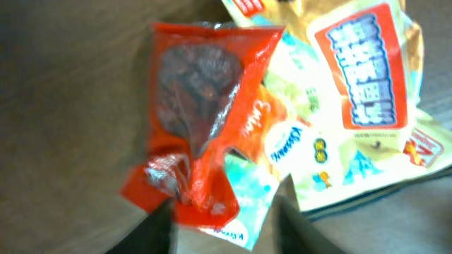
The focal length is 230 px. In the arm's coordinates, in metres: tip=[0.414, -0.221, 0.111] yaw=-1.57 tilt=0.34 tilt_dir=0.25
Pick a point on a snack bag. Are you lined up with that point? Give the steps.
Snack bag: at (209, 61)
Where the gripper would land: (234, 155)
Gap right in the image ≈ -0.014 m
Gap up in the image ≈ 0.066 m
Image right, in the arm's axes = (cos(yaw), sin(yaw)) = (cos(-1.57), sin(-1.57)) = (0.001, -1.000)
Image up, in the arm's axes = (-sin(yaw), cos(yaw)) = (1.000, 0.001)
Move = gap right × image right + gap up × image up = -0.014 × (0.001, -1.000) + 0.066 × (1.000, 0.001) = (0.066, 0.014) m
Target = tip + move = (0.414, -0.221) + (0.066, 0.014) = (0.480, -0.207) m
Length of the move = √(0.066² + 0.014²) = 0.067 m
Lined up (within 0.02 m)? 0.067 ≥ 0.02, so no
